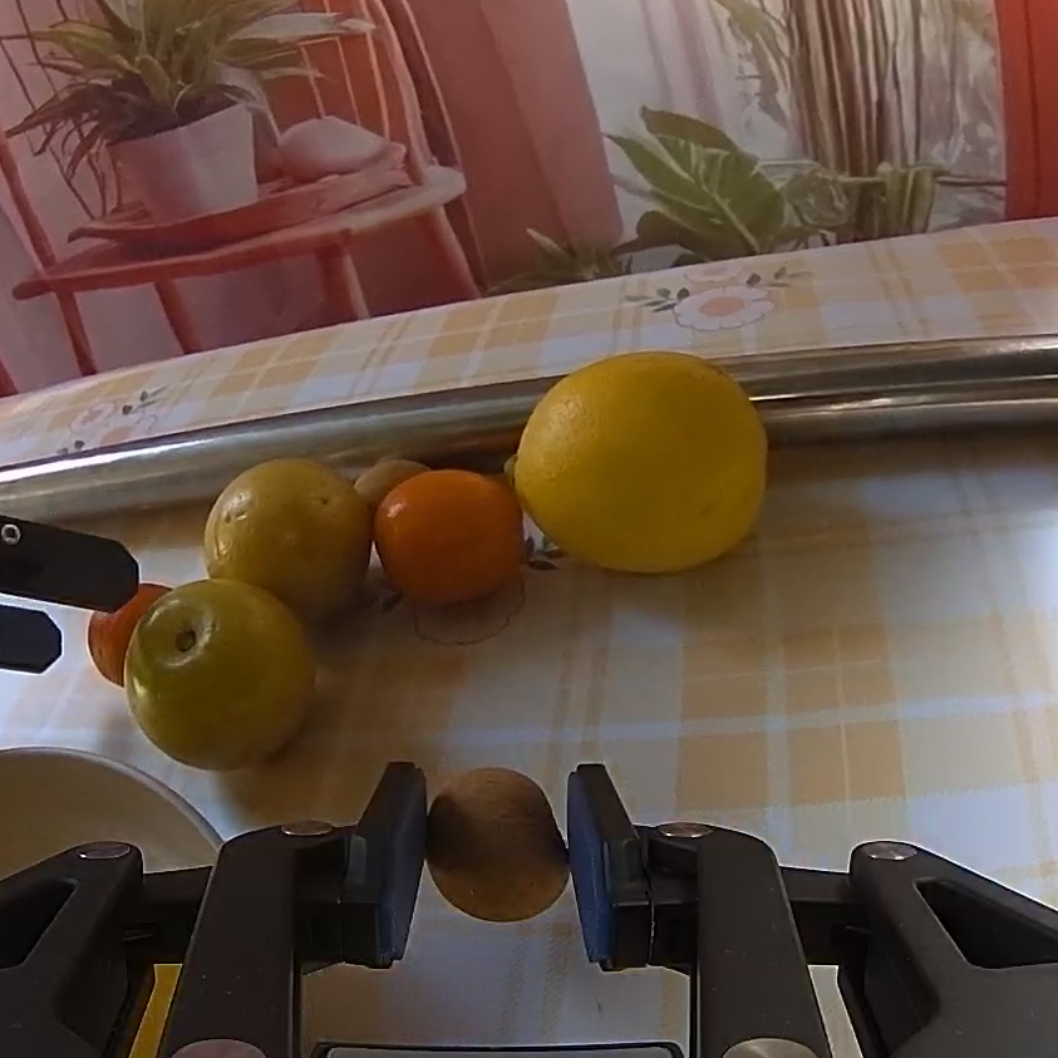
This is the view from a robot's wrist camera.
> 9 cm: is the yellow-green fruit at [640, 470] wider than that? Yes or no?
no
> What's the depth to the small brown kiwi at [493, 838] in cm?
12.9 cm
